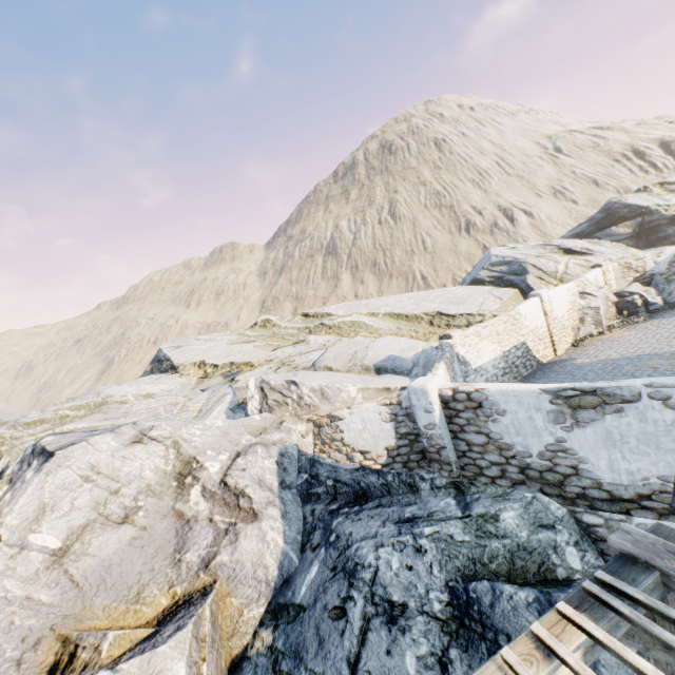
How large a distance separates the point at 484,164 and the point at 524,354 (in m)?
60.3

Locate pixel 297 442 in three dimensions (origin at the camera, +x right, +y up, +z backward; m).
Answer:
(-0.98, -2.61, -8.38)

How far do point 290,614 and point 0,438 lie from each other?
1469 centimetres

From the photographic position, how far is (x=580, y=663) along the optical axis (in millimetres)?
2059

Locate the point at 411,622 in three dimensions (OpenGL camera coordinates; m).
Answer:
(1.02, -3.90, -4.61)

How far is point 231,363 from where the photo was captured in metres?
15.8

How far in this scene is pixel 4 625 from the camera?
15.0 feet

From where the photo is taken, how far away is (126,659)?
4262 mm

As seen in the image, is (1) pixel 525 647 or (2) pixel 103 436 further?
(2) pixel 103 436

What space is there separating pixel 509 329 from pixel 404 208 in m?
53.5

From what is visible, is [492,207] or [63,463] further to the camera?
[492,207]

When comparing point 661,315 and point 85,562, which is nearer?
point 85,562

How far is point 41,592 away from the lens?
195 inches

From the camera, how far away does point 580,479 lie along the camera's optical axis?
6.26 m

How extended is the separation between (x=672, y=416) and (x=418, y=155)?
7873 cm

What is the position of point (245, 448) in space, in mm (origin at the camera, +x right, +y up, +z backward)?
(-2090, -2520, -7645)

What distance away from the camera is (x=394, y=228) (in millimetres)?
61125

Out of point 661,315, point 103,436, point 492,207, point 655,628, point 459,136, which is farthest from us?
point 459,136

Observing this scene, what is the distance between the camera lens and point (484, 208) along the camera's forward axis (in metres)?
54.3

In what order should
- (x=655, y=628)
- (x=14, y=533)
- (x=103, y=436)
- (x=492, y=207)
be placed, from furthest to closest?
(x=492, y=207)
(x=103, y=436)
(x=14, y=533)
(x=655, y=628)

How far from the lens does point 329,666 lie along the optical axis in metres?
4.28

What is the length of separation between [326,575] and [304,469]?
2.51 meters

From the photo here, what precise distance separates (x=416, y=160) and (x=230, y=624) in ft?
263
